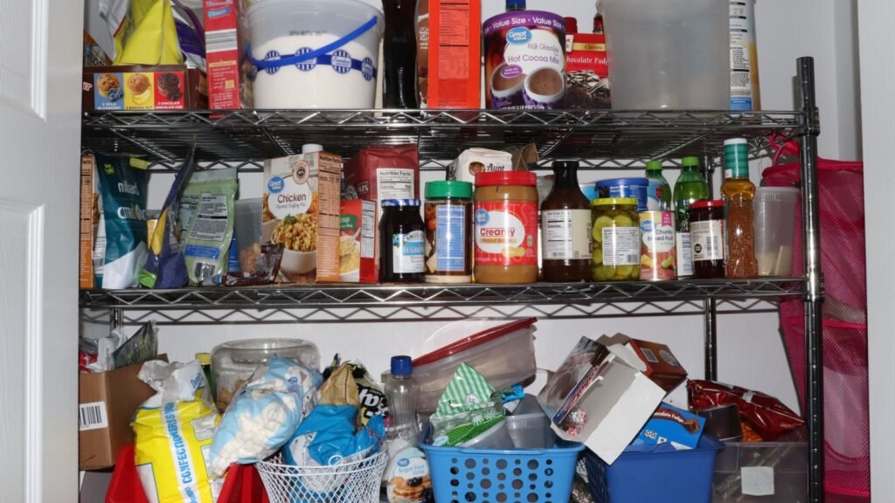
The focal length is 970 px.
* **object width the cardboard box at (609, 391):** 0.16 m
* **estimated width of the green bottle at (682, 203):** 0.06 m
* **the plastic container lid at (475, 341) → the green bottle at (682, 203) length:** 0.41 m
* **the green bottle at (682, 203) longest dimension:** 0.20 m
* **the green bottle at (682, 203) distance to camera:** 1.61 m
